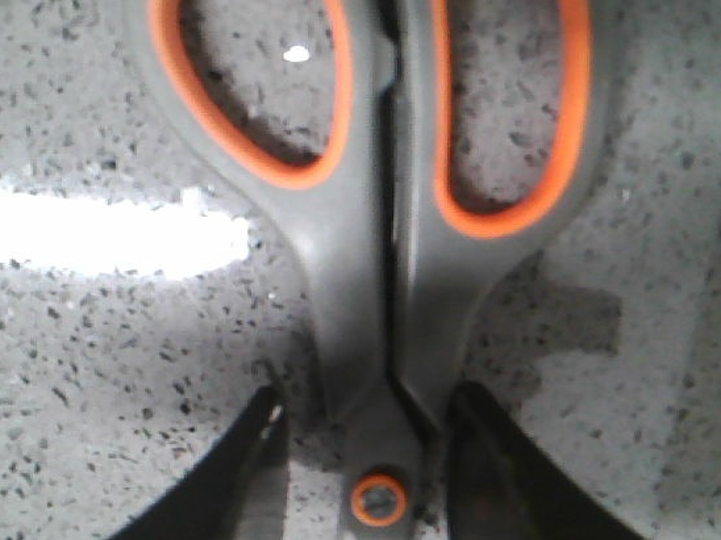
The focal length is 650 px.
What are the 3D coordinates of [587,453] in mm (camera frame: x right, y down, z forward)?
(46, 37, 132)

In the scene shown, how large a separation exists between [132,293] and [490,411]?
0.070 metres

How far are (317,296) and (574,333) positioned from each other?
51mm

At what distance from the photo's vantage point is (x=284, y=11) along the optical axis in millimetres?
111

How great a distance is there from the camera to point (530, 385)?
0.420 feet

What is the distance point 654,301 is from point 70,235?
11.1cm

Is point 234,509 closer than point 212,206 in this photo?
Yes

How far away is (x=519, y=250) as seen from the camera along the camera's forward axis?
4.36 inches

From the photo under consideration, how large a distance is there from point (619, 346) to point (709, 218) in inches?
1.13

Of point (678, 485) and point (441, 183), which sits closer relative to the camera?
point (441, 183)

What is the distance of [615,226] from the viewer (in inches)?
4.73

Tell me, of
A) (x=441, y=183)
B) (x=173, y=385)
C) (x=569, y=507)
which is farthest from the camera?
(x=173, y=385)

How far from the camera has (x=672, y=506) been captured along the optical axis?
13.4 centimetres

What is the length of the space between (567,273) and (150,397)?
0.278 feet

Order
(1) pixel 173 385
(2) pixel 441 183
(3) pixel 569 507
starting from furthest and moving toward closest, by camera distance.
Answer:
(1) pixel 173 385, (2) pixel 441 183, (3) pixel 569 507

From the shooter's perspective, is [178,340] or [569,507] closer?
[569,507]

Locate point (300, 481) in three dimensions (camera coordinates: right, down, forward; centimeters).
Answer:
(-1.2, 4.3, 13.4)

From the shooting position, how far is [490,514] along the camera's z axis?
90mm

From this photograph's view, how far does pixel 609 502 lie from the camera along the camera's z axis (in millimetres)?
134

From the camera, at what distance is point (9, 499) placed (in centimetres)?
13.5

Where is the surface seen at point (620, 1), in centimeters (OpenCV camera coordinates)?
(4.4, -4.6, 11.0)

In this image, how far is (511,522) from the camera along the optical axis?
0.263 feet
